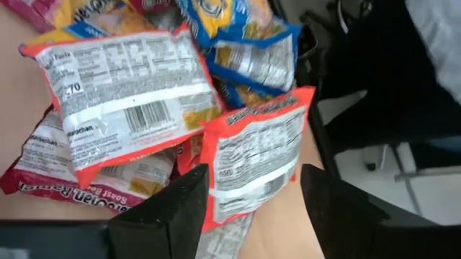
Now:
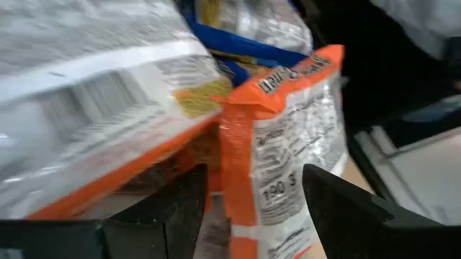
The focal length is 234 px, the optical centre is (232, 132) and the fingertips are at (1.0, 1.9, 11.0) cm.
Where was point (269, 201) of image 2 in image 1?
[221, 178]
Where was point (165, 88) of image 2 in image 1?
[179, 112]
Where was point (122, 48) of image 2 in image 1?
[164, 89]
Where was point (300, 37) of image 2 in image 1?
[282, 78]
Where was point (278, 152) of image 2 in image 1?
[231, 154]
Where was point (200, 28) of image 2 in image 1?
[215, 66]
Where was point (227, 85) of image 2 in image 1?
[216, 111]
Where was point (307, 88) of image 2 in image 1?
[264, 120]
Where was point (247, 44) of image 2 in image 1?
[243, 80]
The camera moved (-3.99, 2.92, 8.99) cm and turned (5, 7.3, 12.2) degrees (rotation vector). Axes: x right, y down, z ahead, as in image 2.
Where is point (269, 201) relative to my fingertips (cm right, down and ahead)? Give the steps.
Same point in image 1: (221, 178)
Lens distortion: small
With the camera's turn undone = (221, 178) rotated by (-5, -7.3, -12.2) degrees = (203, 205)
Parallax in x = 203 − 269 = -66 px
Pixels from centre = 203 − 232 = -29 px
Depth = (focal length × move right − pixels from centre × move ahead) ÷ parallax = (234 × (-3.99) − (-29) × 8.99) ÷ (-66) = (-933.66 − (-260.71)) ÷ (-66) = -672.95 ÷ (-66) = 10.2 cm
Right of the camera = (x − centre x) × depth ÷ focal length = (269 − 232) × 10.2 ÷ 234 = 1.6 cm
Down from the camera = (y − centre y) × depth ÷ focal length = (201 − 132) × 10.2 ÷ 234 = 3.0 cm
From the fingertips = (right, down, depth) − fingertips = (1.6, 3.0, 10.2) − (1.0, 1.9, 11.0) = (0.6, 1.1, -0.8) cm
Is that point where the fingertips would close? yes
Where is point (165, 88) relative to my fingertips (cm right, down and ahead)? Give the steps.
Same point in image 1: (179, 112)
Lens distortion: small
With the camera's turn undone = (179, 112) rotated by (-5, -7.3, -12.2) degrees = (146, 147)
Parallax in y = 147 − 88 = 59 px
Pixels from centre = 147 − 132 = 15 px
Depth = (focal length × move down − pixels from centre × move ahead) ÷ parallax = (234 × 2.92 − 15 × 8.99) ÷ 59 = (683.28 − 134.85) ÷ 59 = 548.43 ÷ 59 = 9.3 cm
Right of the camera = (x − centre x) × depth ÷ focal length = (165 − 232) × 9.3 ÷ 234 = -2.7 cm
Down from the camera = (y − centre y) × depth ÷ focal length = (88 − 132) × 9.3 ÷ 234 = -1.7 cm
From the fingertips = (right, down, depth) − fingertips = (-2.7, -1.7, 9.3) − (1.0, 1.9, 11.0) = (-3.7, -3.6, -1.7) cm
Is that point where the fingertips would close? no
